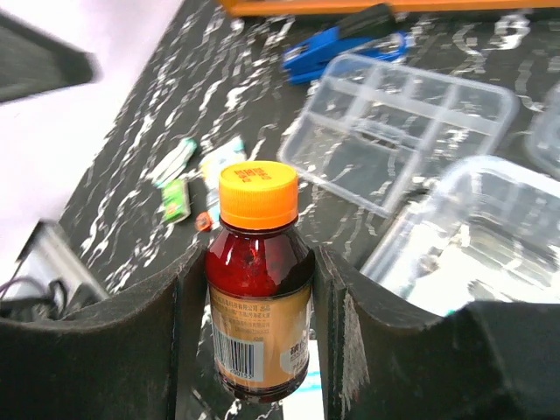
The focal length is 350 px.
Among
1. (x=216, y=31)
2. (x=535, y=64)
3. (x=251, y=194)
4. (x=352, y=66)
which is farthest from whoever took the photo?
(x=216, y=31)

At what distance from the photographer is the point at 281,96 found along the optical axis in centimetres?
47.0

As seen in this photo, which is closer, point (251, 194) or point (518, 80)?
point (251, 194)

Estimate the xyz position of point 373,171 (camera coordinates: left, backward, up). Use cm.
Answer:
(-10.2, -37.8, 4.5)

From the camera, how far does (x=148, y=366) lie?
70 mm

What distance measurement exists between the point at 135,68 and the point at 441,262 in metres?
0.645

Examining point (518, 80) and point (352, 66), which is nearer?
point (518, 80)

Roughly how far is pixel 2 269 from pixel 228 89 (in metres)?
0.561

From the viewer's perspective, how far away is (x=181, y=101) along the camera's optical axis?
57.2 cm

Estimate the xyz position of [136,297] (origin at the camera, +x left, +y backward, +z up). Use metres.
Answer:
(0.036, -0.086, -0.021)

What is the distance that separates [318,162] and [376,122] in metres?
0.081

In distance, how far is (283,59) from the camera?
0.487 metres

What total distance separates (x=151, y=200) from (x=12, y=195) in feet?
0.959

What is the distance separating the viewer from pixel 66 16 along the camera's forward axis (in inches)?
22.03

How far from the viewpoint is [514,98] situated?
329 millimetres

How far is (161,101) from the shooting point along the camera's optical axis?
59.8 cm

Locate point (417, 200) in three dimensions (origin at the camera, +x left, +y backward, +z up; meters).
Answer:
(-0.139, -0.347, 0.013)

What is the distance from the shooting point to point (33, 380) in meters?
0.041

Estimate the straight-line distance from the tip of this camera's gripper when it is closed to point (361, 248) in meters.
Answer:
0.232

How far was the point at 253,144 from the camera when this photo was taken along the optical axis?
18.51 inches

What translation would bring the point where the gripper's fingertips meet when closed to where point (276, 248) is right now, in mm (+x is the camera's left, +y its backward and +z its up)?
(-6, 28, 4)

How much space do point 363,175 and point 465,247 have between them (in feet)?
0.416

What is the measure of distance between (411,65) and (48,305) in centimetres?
53.2

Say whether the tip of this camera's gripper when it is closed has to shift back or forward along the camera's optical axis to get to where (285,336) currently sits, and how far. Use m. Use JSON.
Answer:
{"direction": "back", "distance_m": 0.019}

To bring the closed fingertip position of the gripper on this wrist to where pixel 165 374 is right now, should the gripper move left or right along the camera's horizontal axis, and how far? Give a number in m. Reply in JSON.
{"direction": "left", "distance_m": 0.019}

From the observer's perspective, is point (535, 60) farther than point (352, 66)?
No

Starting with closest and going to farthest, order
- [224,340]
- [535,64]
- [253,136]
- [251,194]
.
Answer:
[251,194] → [224,340] → [535,64] → [253,136]
